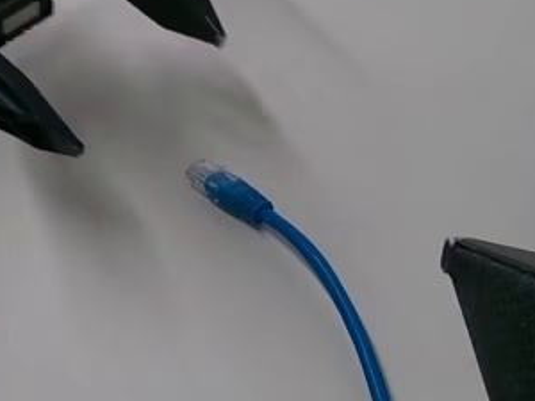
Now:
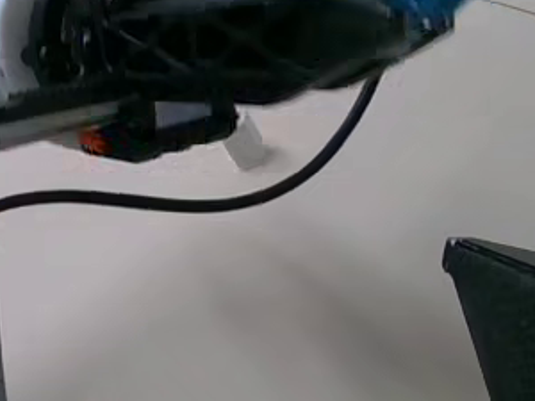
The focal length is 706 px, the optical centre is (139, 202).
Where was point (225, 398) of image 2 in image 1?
[120, 182]
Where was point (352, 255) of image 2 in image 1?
[290, 63]
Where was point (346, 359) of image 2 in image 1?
[259, 164]
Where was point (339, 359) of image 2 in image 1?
[251, 163]
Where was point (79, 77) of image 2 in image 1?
moved
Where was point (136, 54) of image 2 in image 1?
moved
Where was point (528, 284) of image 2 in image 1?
on the gripper
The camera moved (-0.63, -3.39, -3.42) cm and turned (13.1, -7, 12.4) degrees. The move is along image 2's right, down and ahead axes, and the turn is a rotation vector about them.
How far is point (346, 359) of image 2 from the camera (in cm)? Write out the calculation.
Same point in image 1: (259, 164)
Lens distortion: small
Without the rotation = (259, 164) rotated by (-13.1, 7, -12.4) degrees = (358, 291)
Shift in y = 291 − 359 = -68 px
Pixels from centre = 291 − 202 = 89 px
Depth = (focal length × move down − pixels from centre × move ahead) ÷ shift = (706 × (-3.39) − 89 × (-3.42)) ÷ (-68) = (-2393.34 − (-304.38)) ÷ (-68) = -2088.96 ÷ (-68) = 30.7 cm
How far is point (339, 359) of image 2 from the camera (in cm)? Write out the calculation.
Same point in image 1: (251, 163)
Lens distortion: small
Without the rotation = (251, 163) rotated by (-13.1, 7, -12.4) degrees = (349, 292)
Shift in y = 292 − 359 = -67 px
Pixels from centre = 292 − 202 = 90 px
Depth = (focal length × move down − pixels from centre × move ahead) ÷ shift = (706 × (-3.39) − 90 × (-3.42)) ÷ (-67) = (-2393.34 − (-307.8)) ÷ (-67) = -2085.54 ÷ (-67) = 31.1 cm
